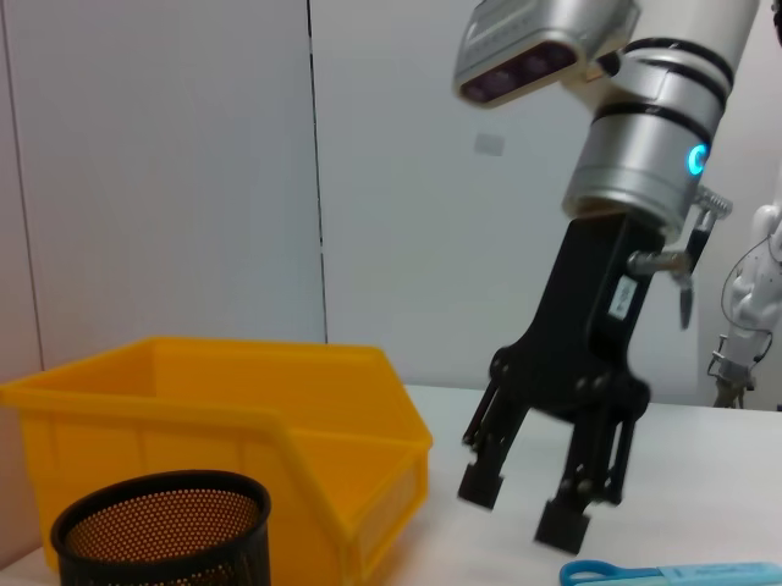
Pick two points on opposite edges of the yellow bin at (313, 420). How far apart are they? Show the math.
True size ≈ 23.7 cm
Edge pixels: (27, 453), (427, 470)
Size in pixels = √((427 - 27)² + (470 - 453)²) = 400 px
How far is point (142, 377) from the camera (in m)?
0.530
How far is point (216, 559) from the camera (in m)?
0.267
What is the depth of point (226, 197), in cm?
68.8
